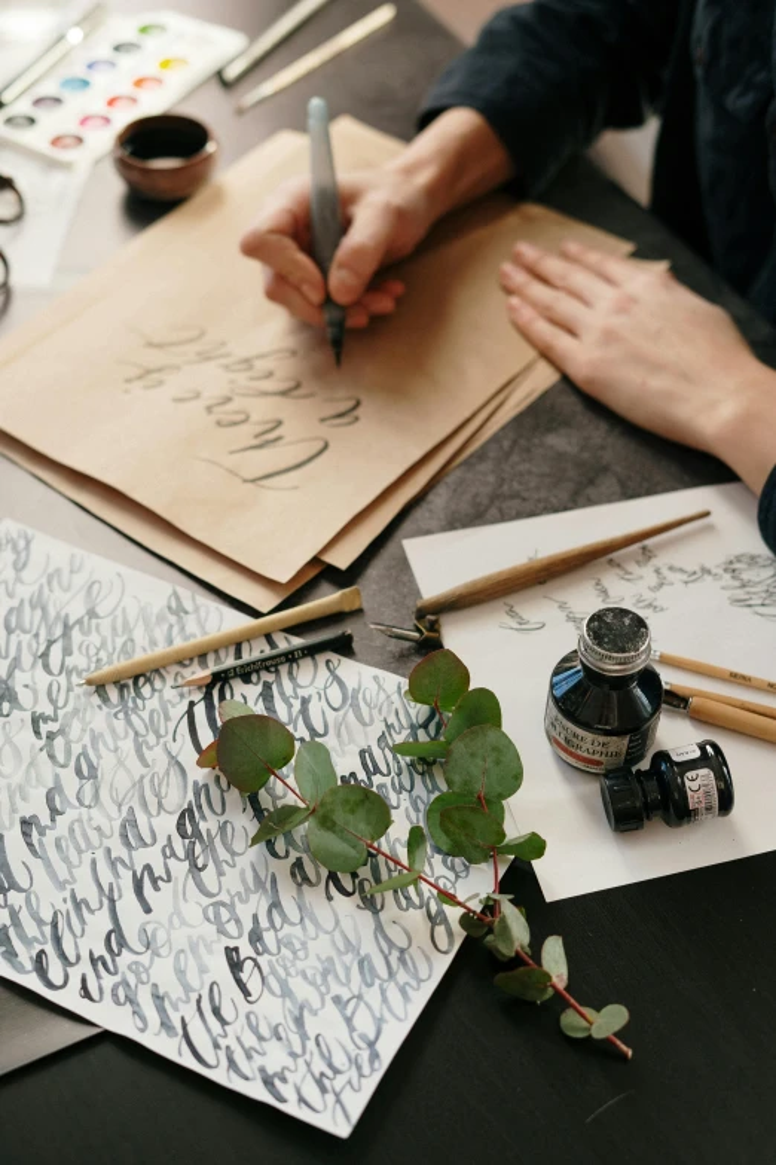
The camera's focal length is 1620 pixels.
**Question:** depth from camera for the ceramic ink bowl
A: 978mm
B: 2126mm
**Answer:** A

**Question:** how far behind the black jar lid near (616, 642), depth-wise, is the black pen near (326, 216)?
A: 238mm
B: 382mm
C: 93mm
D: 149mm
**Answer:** A

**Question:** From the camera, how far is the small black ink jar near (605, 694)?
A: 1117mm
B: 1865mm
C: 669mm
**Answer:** C

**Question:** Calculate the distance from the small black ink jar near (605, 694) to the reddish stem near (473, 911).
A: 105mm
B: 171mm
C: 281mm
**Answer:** A

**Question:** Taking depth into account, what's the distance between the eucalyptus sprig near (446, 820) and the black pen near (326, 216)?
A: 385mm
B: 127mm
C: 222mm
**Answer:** A

